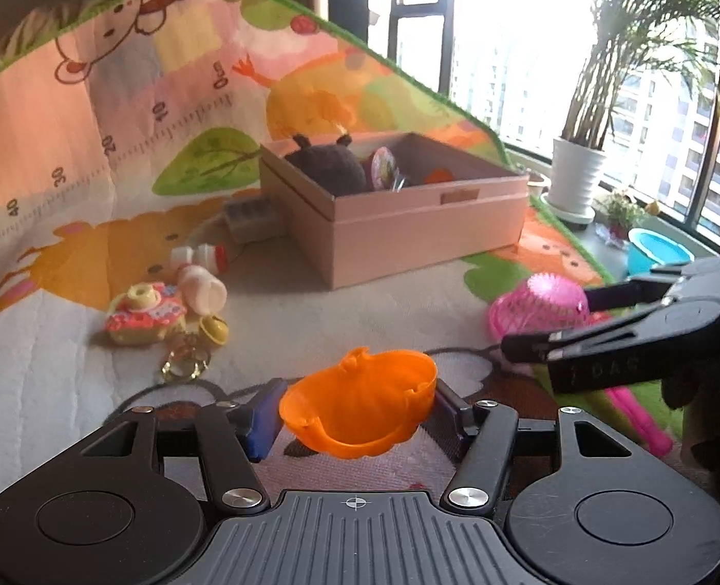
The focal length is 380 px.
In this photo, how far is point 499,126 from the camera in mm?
2460

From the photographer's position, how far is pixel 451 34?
2330 millimetres

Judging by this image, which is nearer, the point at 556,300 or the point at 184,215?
the point at 556,300

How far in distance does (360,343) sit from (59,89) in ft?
2.025

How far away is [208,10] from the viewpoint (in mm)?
435

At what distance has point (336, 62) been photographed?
49.6 centimetres

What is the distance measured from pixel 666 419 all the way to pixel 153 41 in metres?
0.722

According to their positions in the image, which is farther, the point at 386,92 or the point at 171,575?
the point at 386,92

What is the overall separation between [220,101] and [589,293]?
507 millimetres

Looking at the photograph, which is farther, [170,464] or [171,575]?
[170,464]

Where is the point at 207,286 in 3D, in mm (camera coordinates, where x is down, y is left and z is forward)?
(-4, 96, 228)

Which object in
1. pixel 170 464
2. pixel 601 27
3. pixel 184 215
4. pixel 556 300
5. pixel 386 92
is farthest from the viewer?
pixel 601 27

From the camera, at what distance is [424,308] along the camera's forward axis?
25.6 cm

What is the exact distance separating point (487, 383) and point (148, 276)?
25.8 cm

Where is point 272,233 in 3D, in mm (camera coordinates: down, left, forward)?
(-52, 77, 329)

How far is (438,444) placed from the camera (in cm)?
16.8

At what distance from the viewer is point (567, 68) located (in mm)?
1901

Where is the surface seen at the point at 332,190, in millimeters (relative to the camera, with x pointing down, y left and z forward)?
(-92, 25, 339)

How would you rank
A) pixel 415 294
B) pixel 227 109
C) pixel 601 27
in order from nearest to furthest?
pixel 415 294
pixel 227 109
pixel 601 27

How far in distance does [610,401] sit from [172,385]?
248mm

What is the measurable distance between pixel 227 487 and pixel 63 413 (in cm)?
16.6

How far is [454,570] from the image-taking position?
0.144 ft

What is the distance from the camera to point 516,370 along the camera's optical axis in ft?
0.685
